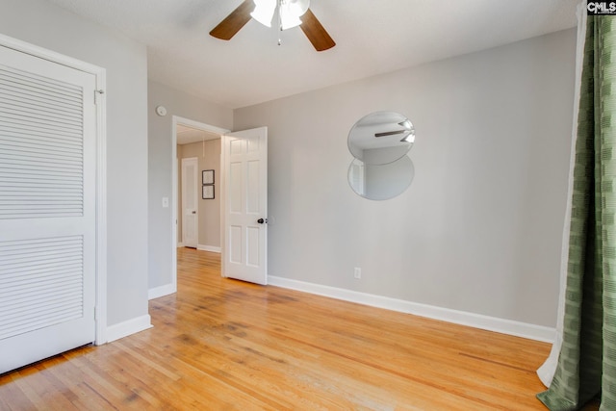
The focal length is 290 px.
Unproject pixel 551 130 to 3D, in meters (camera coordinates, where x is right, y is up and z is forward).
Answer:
(2.04, 0.63, 2.44)

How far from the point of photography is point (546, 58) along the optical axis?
2455mm

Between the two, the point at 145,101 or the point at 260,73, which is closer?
the point at 145,101

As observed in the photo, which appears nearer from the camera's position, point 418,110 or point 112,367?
point 112,367

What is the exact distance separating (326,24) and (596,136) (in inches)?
75.2

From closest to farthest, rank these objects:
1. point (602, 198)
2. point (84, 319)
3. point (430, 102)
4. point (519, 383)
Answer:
point (602, 198) → point (519, 383) → point (84, 319) → point (430, 102)

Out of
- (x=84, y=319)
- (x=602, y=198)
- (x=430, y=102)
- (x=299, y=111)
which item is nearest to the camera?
(x=602, y=198)

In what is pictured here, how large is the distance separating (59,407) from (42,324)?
711 mm

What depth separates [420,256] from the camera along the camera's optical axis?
9.89ft

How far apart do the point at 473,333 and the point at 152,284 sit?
11.3 ft

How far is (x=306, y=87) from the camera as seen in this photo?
3.62m

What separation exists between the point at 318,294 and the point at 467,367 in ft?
6.24

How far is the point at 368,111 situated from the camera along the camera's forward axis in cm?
332

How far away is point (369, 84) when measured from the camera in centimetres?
330

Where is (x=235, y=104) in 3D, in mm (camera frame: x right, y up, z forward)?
(-1070, 1488, 4293)

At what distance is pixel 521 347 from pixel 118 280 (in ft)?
11.0

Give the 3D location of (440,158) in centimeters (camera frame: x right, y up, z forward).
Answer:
(132, 47, 291)

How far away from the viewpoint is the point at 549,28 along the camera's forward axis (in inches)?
92.8

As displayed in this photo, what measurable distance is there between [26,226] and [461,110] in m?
3.66

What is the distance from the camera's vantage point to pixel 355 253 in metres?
3.42

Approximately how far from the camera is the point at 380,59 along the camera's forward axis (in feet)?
9.44

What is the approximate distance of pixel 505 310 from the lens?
2619mm

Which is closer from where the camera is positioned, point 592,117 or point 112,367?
point 592,117
